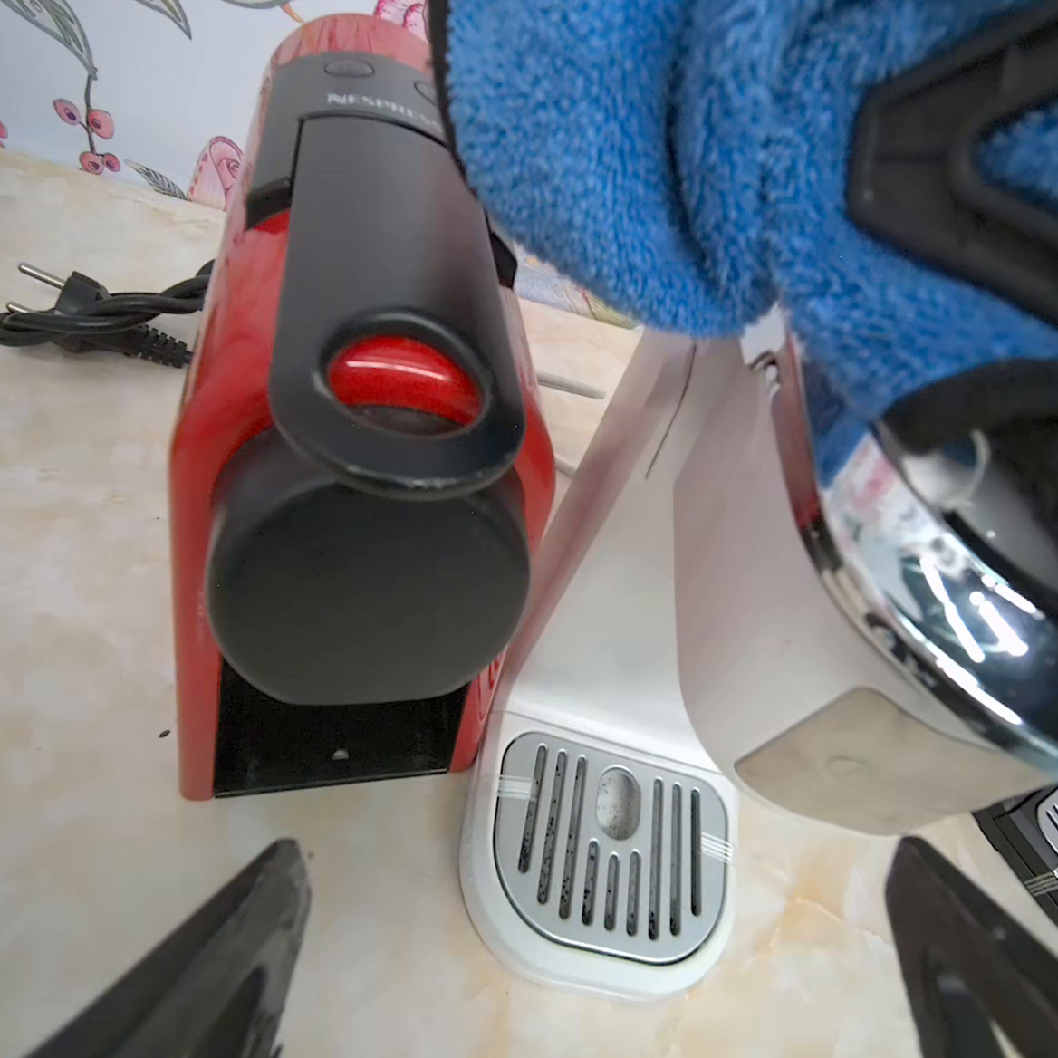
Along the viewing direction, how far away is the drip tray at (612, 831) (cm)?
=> approx. 25.4 cm
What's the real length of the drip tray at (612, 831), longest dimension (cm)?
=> approx. 9.9 cm
